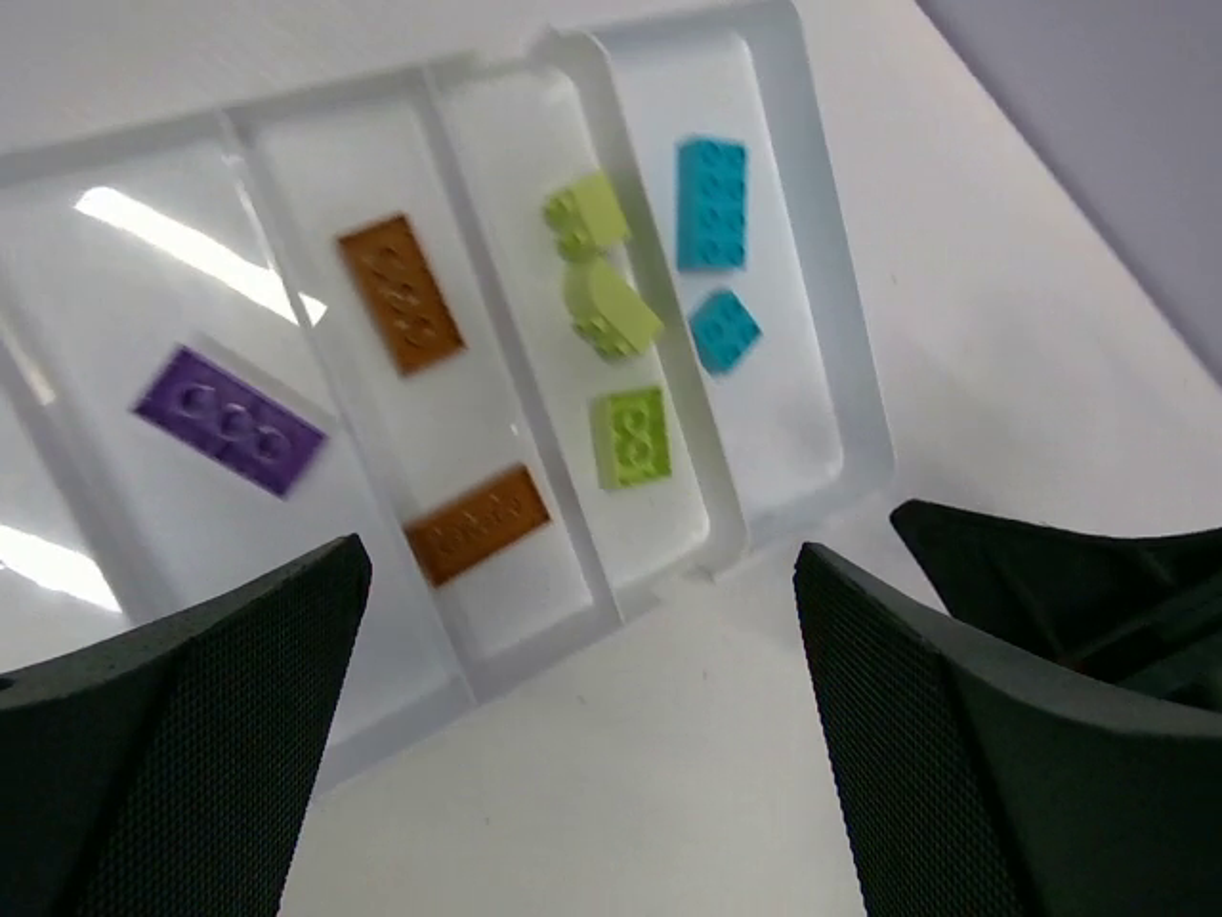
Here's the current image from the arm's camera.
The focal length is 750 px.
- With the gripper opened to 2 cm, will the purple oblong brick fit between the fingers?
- no
